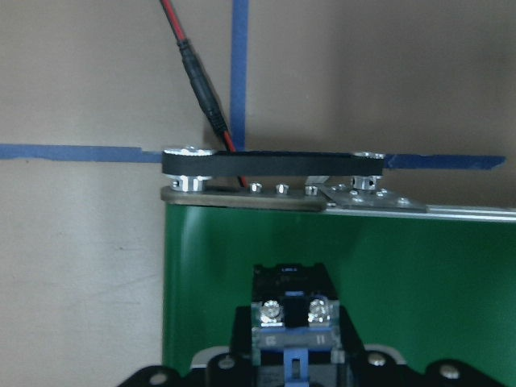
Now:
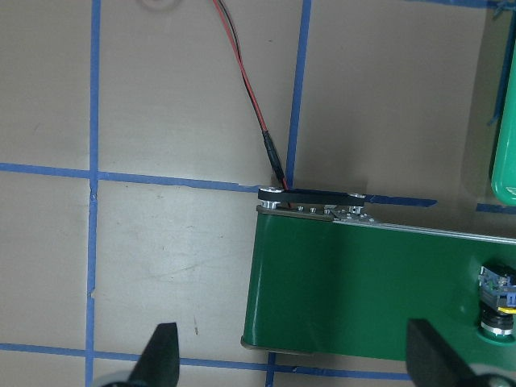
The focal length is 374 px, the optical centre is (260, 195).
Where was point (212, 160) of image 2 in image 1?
[86, 104]
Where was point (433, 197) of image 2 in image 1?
[498, 151]
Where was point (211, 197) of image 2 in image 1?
[92, 176]
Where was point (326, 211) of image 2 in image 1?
[311, 190]
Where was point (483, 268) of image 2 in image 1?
out of view
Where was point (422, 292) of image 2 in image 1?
[504, 337]
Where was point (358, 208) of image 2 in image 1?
[371, 179]
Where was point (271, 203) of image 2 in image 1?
[191, 180]
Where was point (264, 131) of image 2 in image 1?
[182, 42]
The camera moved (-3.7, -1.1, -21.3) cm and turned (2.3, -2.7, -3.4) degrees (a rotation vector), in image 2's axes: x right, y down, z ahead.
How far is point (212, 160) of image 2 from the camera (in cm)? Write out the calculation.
Same point in image 1: (86, 104)
Lens distortion: small
With the camera's turn undone = (86, 104) rotated by (-2.3, 2.7, 3.4) degrees = (114, 112)
Parallax in x = 114 − 212 = -98 px
Pixels from centre = 114 − 260 = -146 px
Depth = (focal length × move right − pixels from centre × move ahead) / parallax = (374 × (-3.7) − (-146) × (-21.3)) / (-98) = (-1383.8 − 3109.8) / (-98) = -4493.6 / (-98) = 45.9 cm
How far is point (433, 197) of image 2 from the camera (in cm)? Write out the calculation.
Same point in image 1: (498, 151)
Lens distortion: small
With the camera's turn undone = (498, 151) rotated by (-2.3, 2.7, 3.4) degrees = (525, 180)
Parallax in x = 525 − 433 = 92 px
Pixels from centre = 525 − 260 = 265 px
Depth = (focal length × move right − pixels from centre × move ahead) / parallax = (374 × (-3.7) − 265 × (-21.3)) / 92 = (-1383.8 − (-5644.5)) / 92 = 4260.7 / 92 = 46.3 cm
